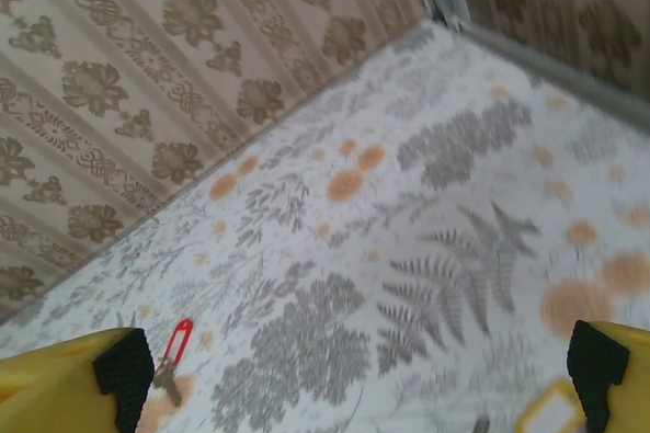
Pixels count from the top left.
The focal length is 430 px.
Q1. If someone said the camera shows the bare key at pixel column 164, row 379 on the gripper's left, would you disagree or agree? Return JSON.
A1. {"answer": "agree"}

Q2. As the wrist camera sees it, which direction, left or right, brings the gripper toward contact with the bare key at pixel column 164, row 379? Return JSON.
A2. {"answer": "left"}

